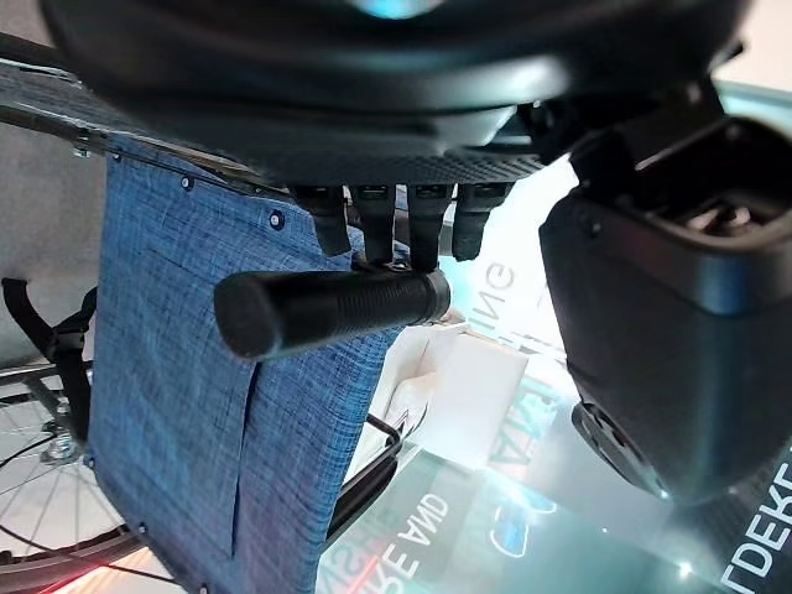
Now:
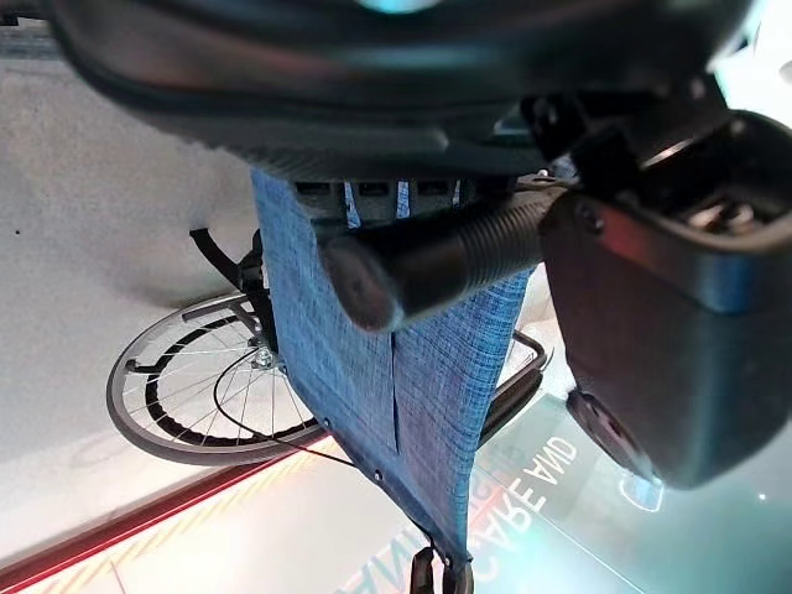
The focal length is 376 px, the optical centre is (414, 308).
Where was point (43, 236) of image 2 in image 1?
out of view
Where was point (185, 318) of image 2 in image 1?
out of view
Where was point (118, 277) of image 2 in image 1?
out of view
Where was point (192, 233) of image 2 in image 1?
[5, 282]
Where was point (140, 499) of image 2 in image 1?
out of view
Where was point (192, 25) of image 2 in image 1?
on the gripper
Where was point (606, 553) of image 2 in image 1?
out of view
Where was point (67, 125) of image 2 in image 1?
out of view
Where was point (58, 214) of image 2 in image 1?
out of view
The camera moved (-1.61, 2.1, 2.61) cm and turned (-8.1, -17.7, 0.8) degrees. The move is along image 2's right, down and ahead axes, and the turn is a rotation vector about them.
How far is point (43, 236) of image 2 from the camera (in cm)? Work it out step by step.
Match in image 1: out of view, so can't triangulate
Depth ≈ 60.4 cm
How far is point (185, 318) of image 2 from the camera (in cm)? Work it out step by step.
Match in image 1: out of view, so can't triangulate
Depth ≈ 80.4 cm
